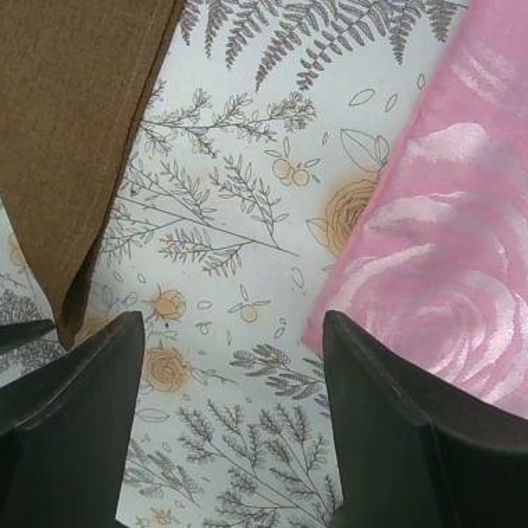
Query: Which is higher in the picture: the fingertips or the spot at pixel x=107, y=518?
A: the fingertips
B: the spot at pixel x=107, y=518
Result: A
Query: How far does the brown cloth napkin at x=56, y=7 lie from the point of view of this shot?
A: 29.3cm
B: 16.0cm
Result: A
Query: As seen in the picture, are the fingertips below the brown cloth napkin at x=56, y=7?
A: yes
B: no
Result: A
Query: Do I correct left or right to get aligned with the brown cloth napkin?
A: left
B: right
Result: A
